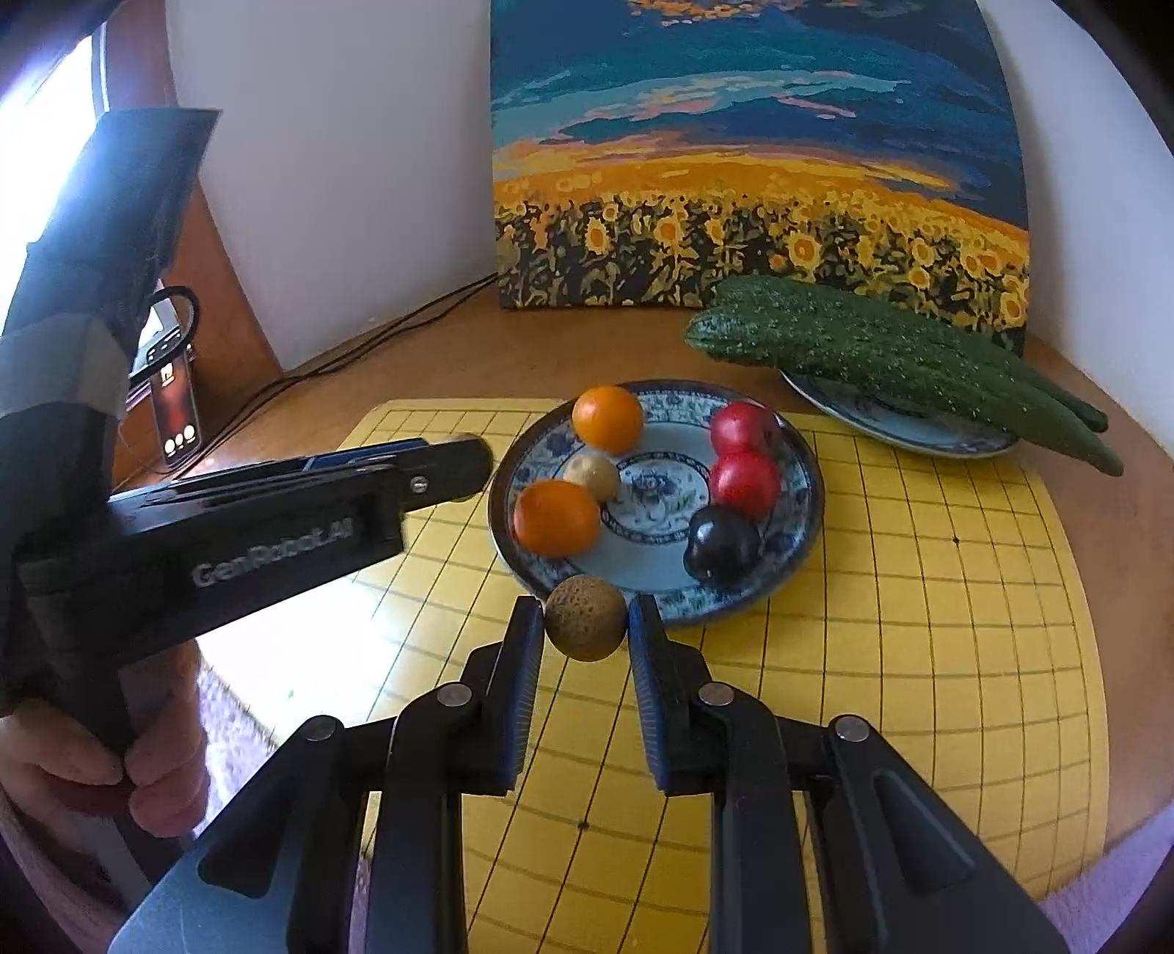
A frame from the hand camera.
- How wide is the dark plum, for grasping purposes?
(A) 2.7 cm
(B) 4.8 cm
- A
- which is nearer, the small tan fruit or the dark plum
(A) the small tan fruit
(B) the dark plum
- B
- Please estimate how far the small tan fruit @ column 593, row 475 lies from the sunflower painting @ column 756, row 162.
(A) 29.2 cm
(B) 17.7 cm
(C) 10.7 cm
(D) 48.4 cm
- A
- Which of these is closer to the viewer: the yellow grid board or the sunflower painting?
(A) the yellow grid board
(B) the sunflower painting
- A
